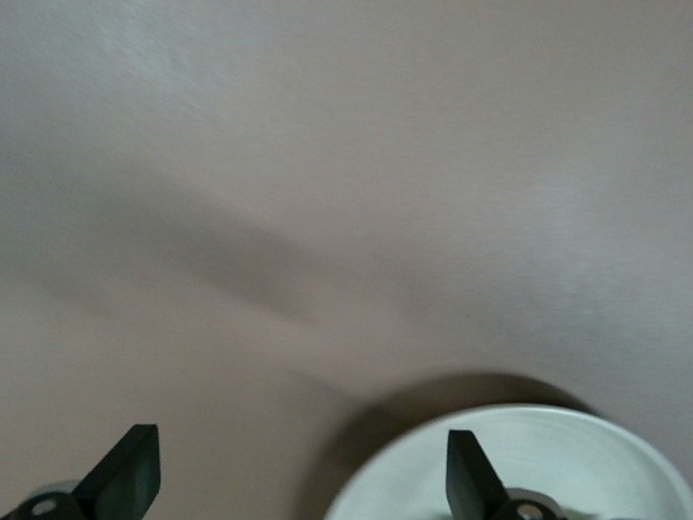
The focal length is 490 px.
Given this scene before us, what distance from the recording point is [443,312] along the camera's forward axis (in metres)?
0.24

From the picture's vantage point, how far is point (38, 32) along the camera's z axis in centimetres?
21.3

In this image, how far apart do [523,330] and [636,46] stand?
0.458ft

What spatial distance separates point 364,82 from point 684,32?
0.14m

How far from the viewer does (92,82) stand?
0.714ft

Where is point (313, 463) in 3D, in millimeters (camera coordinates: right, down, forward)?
(-18, 109, 258)

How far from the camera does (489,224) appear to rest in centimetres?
23.6

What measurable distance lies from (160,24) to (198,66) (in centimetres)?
2.4

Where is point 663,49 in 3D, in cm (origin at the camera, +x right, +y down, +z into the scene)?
(14.2, -9.4, 22.3)

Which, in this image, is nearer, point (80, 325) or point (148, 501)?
point (148, 501)

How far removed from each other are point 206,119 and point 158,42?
39 mm

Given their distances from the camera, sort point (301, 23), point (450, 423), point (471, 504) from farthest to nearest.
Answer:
1. point (450, 423)
2. point (301, 23)
3. point (471, 504)

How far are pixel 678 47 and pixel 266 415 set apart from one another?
0.26 m

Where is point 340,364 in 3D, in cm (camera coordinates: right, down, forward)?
(-0.3, 5.3, 24.7)

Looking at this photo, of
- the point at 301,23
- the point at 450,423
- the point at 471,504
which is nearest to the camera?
the point at 471,504

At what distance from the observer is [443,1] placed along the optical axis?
21.6cm

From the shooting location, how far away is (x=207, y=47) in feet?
0.71

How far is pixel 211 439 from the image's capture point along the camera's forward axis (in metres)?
0.25

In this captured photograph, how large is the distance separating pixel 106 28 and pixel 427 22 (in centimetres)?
14.2

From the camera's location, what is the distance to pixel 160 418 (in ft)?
0.82

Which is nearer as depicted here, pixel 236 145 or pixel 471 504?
pixel 471 504

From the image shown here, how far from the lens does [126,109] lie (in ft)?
0.72

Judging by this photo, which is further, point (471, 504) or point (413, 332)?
point (413, 332)
